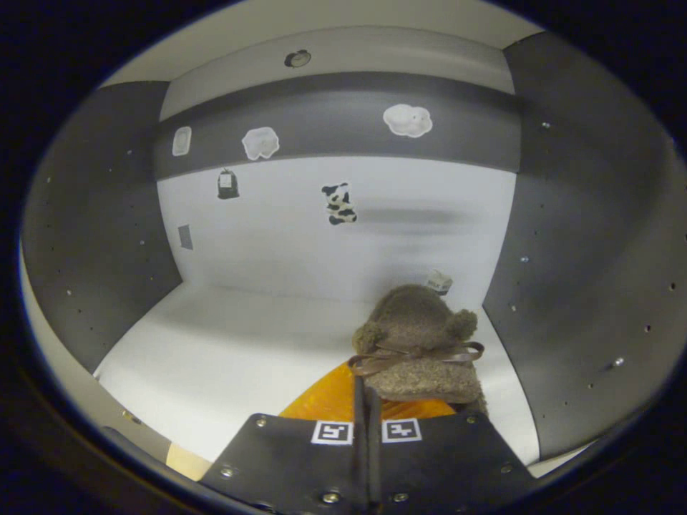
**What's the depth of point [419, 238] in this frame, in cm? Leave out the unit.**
24.8

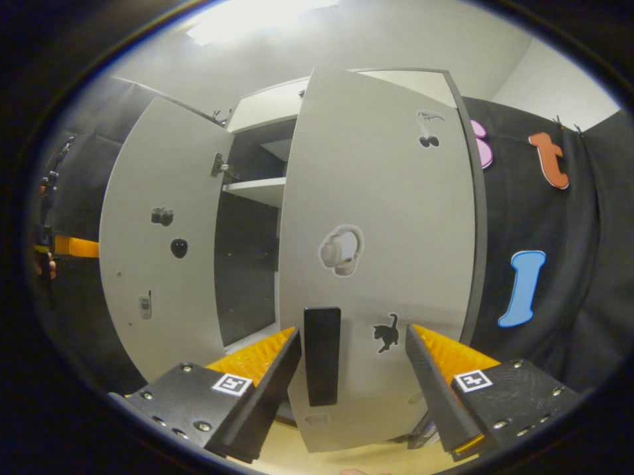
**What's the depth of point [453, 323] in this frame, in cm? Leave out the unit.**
23.3

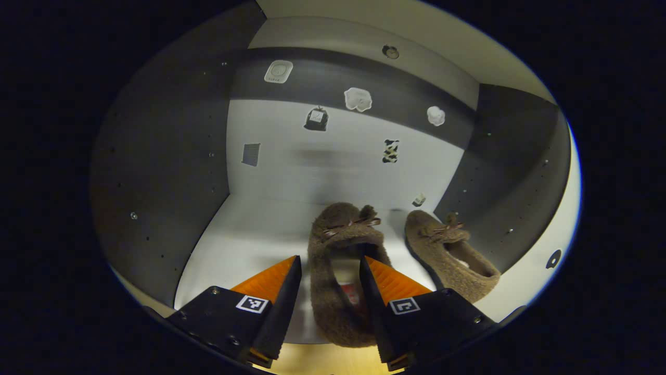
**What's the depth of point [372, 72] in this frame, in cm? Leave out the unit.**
18.9

